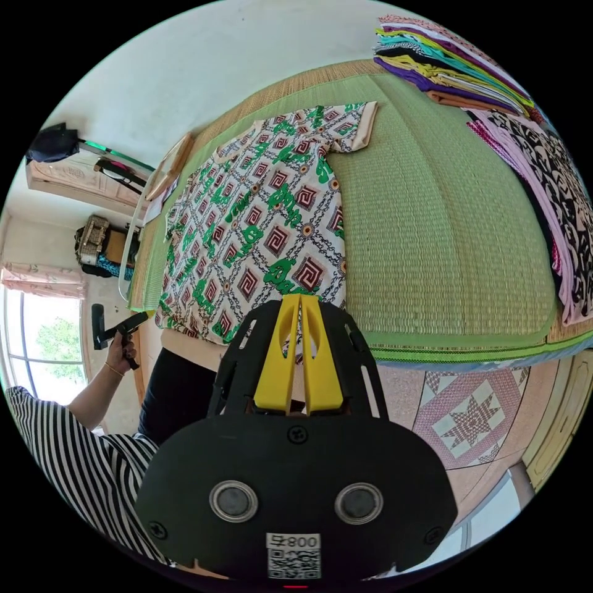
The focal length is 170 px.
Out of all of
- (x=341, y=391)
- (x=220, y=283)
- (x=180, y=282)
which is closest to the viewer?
(x=341, y=391)

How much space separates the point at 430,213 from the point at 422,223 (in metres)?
0.019

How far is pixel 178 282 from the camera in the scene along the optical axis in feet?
1.258

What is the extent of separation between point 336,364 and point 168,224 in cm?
72.8

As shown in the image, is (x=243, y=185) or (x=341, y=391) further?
(x=243, y=185)

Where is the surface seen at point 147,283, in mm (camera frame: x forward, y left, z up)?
(536, 607, 74)

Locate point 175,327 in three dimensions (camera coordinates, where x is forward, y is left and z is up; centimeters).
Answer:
(35.0, 29.7, -6.1)

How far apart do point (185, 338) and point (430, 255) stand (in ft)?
1.512

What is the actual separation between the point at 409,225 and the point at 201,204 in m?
0.497

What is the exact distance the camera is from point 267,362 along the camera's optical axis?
7.3cm

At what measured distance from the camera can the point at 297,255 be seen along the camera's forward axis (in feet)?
0.743

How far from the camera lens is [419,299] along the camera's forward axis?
0.157m

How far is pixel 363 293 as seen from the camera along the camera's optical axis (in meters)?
0.187

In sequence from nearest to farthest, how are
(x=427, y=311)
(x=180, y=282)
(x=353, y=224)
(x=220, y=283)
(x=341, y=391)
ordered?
(x=341, y=391) → (x=427, y=311) → (x=353, y=224) → (x=220, y=283) → (x=180, y=282)

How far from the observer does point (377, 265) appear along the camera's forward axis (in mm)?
182

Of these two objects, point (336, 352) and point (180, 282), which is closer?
point (336, 352)

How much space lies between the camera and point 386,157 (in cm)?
18.0

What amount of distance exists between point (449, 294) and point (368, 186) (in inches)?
6.60

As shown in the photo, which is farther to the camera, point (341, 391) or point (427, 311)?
point (427, 311)

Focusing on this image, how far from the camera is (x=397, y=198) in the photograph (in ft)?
0.571

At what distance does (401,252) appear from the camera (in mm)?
170

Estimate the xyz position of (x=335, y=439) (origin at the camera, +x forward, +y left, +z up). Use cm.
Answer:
(4.2, -1.1, -4.2)

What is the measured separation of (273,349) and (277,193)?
0.894 feet
